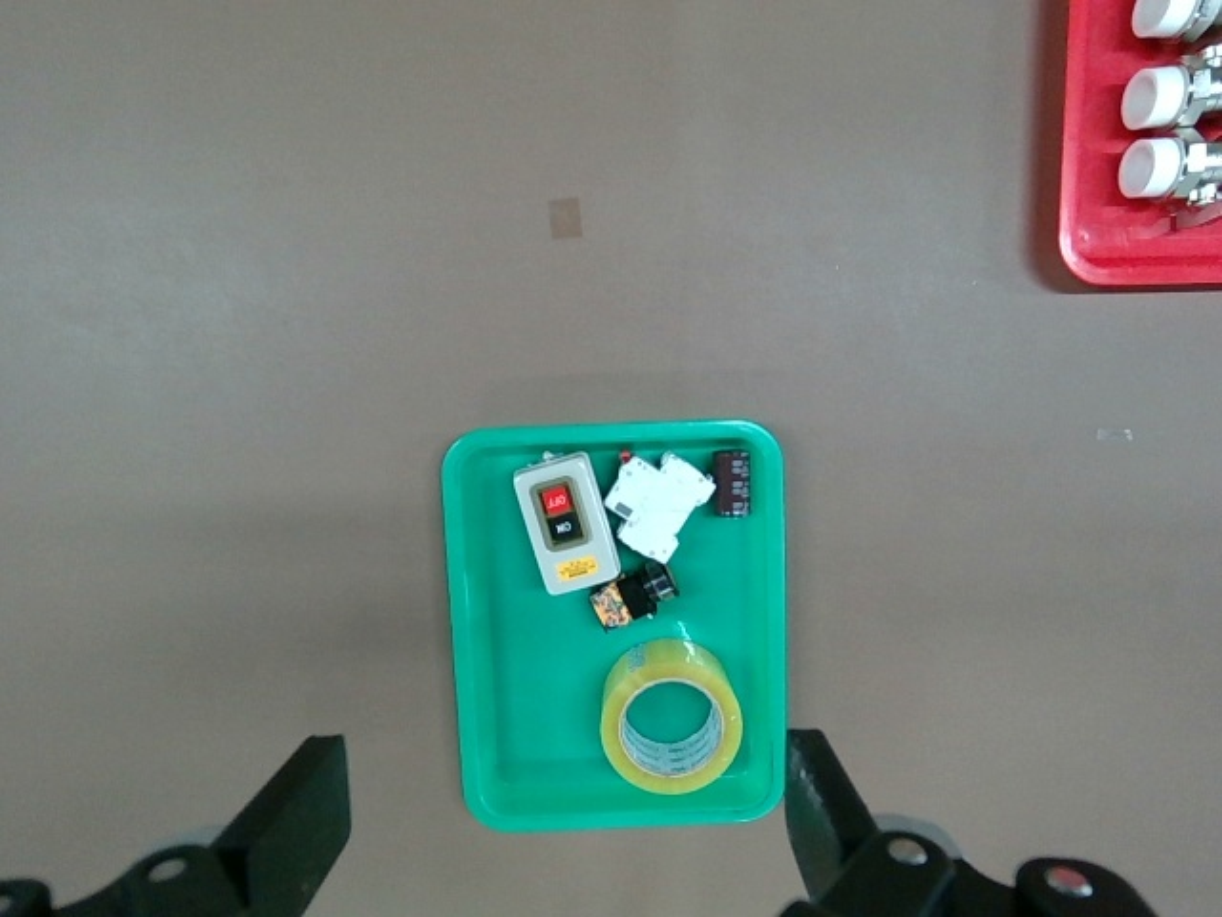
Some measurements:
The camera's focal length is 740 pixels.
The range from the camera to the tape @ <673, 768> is 59 centimeters.
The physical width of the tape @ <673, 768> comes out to 11 centimeters.
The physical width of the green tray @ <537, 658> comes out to 26 centimeters.
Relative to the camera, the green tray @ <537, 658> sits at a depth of 62 centimeters.
